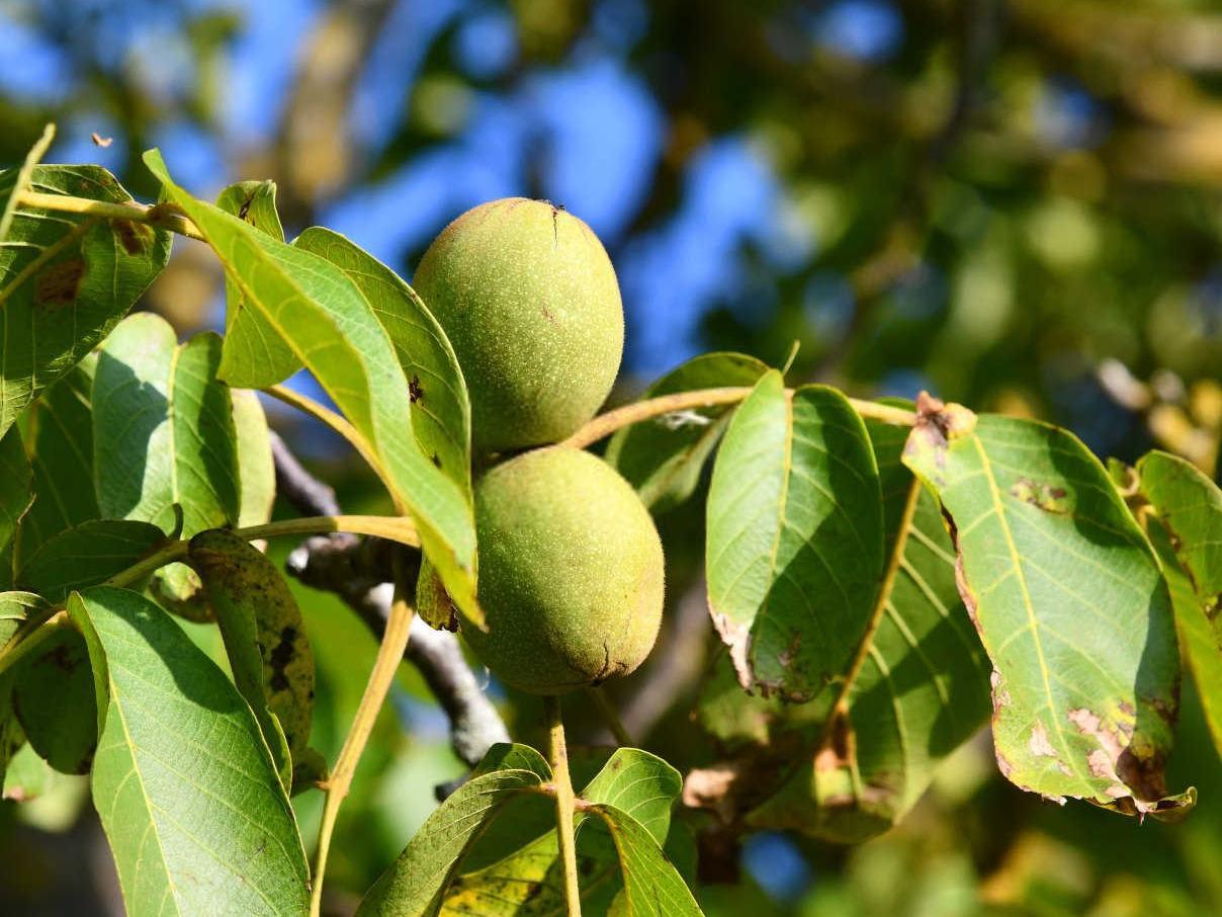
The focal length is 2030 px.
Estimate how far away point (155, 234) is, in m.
0.386
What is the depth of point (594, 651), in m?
0.399
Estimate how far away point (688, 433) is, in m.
0.455
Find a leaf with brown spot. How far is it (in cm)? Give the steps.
Pixel: (873, 691)
Opposite edges: (799, 830), (909, 405)
Span in the image = √((909 - 799)² + (830 - 405)²) = 439 px
True span ≈ 10.1 cm
Distance from the camera = focal length · true span / span in the image = 2030 · 10.1 / 439 = 46.7 cm
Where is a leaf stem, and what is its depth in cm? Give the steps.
Pixel: (708, 401)
Opposite edges: (561, 442), (910, 411)
Span in the image = √((910 - 561)² + (442 - 411)²) = 350 px
True span ≈ 7.5 cm
Distance from the camera = focal length · true span / span in the image = 2030 · 7.5 / 350 = 43.5 cm
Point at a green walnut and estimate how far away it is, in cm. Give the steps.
Pixel: (526, 319)
Opposite edges: (499, 201), (552, 441)
Span in the image = √((552 - 499)² + (441 - 201)²) = 246 px
True span ≈ 5.0 cm
Distance from the camera = focal length · true span / span in the image = 2030 · 5.0 / 246 = 41.3 cm
